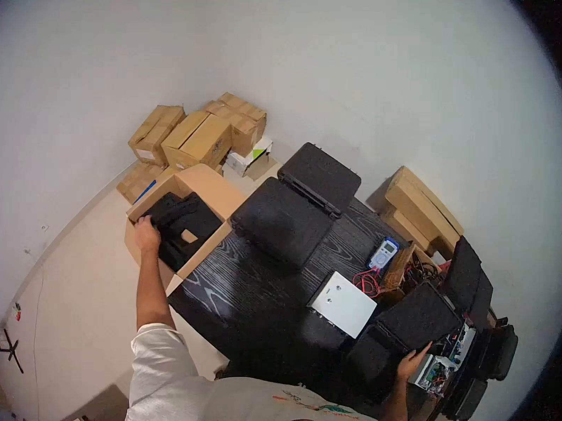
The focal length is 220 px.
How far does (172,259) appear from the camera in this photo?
0.68 meters

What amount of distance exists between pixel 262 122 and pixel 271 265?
1172mm

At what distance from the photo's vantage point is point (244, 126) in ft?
4.41

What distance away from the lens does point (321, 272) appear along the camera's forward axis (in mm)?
719

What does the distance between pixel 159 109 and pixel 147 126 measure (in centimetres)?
21.0

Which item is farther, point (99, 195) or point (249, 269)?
point (99, 195)

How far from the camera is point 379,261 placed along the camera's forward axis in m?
0.72

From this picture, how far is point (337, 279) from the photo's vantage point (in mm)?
656

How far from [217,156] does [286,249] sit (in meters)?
0.96

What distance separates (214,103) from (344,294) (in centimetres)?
150.0

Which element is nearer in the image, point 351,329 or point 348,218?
point 351,329

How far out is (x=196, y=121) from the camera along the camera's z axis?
127.2 cm

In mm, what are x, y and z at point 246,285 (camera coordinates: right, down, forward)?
(-106, 243, 658)

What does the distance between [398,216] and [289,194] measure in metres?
0.70

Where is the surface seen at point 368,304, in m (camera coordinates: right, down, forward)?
(0.303, 0.311, 0.632)

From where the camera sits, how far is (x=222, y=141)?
131.8 cm

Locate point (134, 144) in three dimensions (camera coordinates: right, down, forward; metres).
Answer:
(-0.971, -0.450, 1.149)

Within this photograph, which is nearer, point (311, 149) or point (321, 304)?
point (321, 304)

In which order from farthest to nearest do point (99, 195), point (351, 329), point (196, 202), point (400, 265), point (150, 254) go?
point (99, 195) → point (196, 202) → point (400, 265) → point (351, 329) → point (150, 254)

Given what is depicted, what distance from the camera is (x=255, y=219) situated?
25.37 inches

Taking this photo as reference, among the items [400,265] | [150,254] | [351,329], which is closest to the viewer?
[150,254]

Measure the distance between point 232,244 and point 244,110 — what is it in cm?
105.6

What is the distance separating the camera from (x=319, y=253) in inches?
28.79
